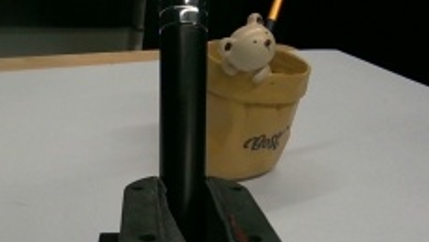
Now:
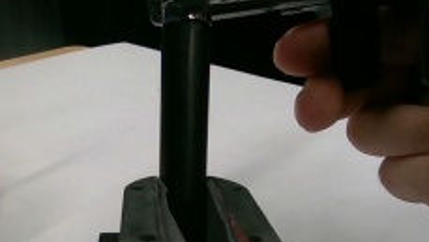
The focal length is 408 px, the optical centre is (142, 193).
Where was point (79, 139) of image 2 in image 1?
[325, 130]
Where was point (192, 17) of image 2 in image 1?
moved
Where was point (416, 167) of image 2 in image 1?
out of view
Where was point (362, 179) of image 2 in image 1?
out of view
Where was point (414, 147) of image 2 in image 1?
out of view
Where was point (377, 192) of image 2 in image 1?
out of view
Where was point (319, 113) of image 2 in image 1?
out of view
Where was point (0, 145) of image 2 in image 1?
hidden
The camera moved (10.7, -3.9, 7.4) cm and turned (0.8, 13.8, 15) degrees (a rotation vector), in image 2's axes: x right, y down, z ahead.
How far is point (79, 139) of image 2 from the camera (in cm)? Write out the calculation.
In image 1: (325, 130)
Lens distortion: small
Corrected for the turn = (325, 130) rotated by (-0.8, -13.8, -15) degrees = (198, 110)
Shift in x = 198 − 79 = 119 px
Pixels from centre = 198 − 142 = 56 px
Depth = (focal length × move right − pixels from centre × move ahead) / shift = (408 × 10.7 − 56 × 7.4) / 119 = (4365.6 − 414.4) / 119 = 3951.2 / 119 = 33.2 cm
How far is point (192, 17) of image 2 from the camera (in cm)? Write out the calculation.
In image 1: it moved, so can't triangulate
Estimated depth ≈ 8.5 cm
